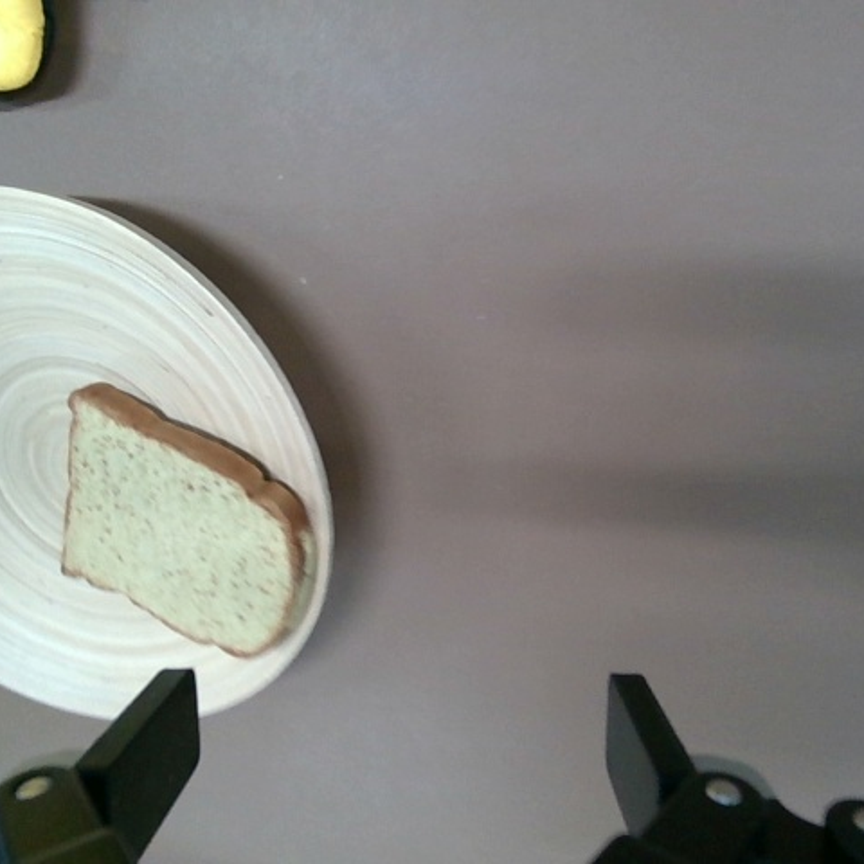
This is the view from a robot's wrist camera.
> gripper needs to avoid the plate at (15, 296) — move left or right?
right
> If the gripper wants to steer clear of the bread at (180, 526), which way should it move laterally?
right
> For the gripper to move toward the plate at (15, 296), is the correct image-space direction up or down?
up
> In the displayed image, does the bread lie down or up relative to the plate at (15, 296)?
down
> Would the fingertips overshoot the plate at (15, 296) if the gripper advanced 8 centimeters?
nope
